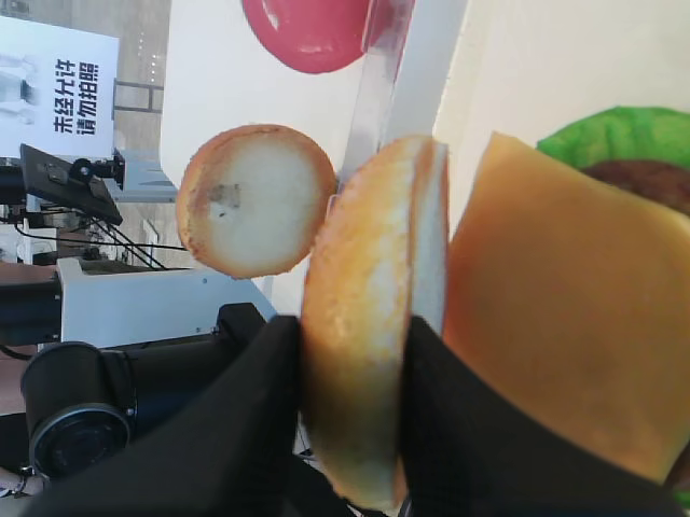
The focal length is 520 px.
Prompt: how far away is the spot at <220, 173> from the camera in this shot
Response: Approximately 28 cm.

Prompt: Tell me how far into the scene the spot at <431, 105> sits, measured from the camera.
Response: Approximately 26 cm.

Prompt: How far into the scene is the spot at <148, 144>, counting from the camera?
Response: Approximately 342 cm.

